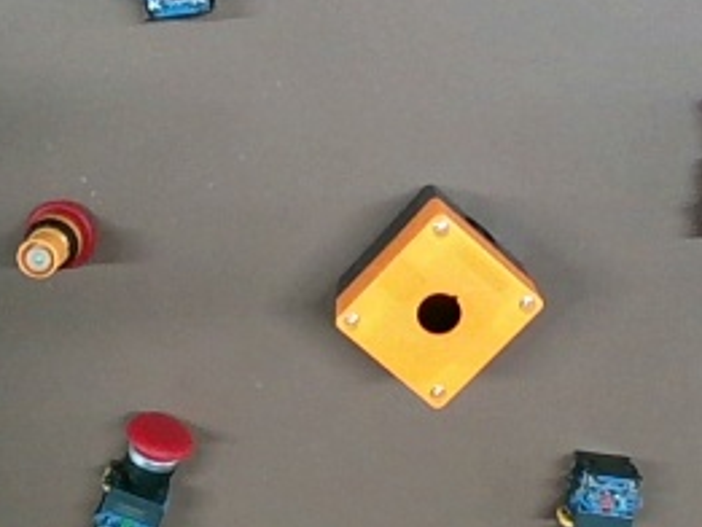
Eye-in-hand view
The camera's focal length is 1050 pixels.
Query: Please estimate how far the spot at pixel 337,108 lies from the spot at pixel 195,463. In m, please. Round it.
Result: 0.22 meters.
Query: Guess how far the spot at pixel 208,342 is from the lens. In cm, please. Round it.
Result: 59 centimeters.
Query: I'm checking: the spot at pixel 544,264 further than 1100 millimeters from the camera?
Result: No.
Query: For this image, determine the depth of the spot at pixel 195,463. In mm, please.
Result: 609 millimeters.
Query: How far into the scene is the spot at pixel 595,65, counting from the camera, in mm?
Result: 540 millimeters.
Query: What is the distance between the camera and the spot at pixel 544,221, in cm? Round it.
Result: 57 centimeters.
